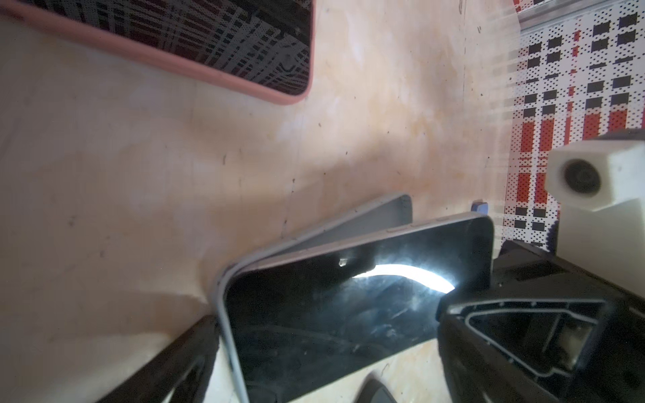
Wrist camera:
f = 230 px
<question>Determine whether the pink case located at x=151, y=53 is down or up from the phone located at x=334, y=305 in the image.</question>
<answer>up</answer>
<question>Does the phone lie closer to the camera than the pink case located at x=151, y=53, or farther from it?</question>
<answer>farther</answer>
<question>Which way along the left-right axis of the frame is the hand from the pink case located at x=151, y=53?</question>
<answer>right</answer>
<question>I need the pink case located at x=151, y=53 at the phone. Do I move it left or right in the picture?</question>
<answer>right</answer>
